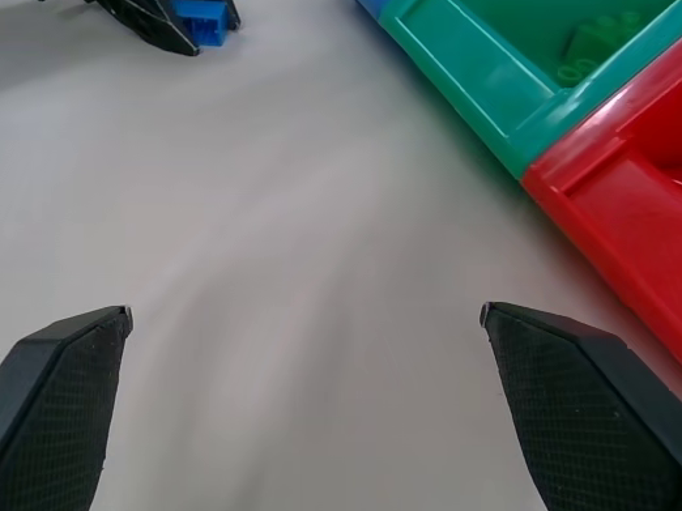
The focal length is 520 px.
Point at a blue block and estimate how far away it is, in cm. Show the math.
Position in the image: (204, 17)
Endpoints: (181, 20), (227, 24)
Span in the image = sqrt((227 - 181)^2 + (24 - 20)^2) = 46 px
Physical span ≈ 2.3 cm
Depth = focal length * physical span / span in the image = 520 * 2.3 / 46 = 26.0 cm
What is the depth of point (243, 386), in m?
0.14
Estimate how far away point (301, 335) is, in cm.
15.4
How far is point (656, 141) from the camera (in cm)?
14.8
